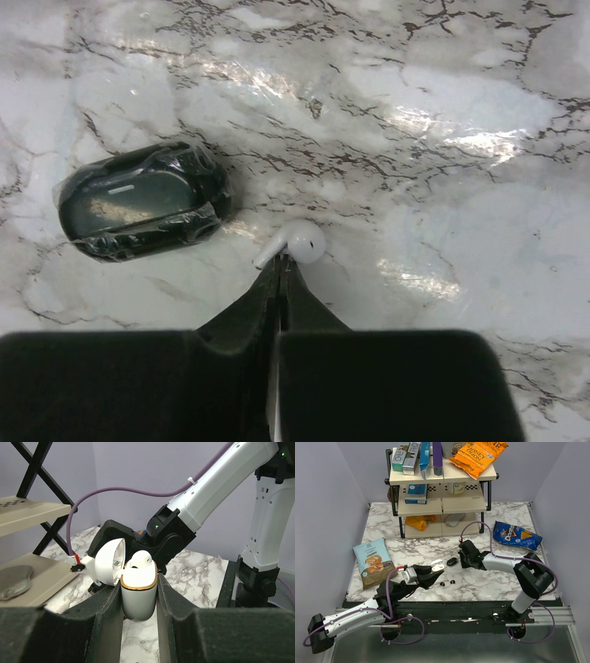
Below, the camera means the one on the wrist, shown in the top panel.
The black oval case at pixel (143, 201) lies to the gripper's left.
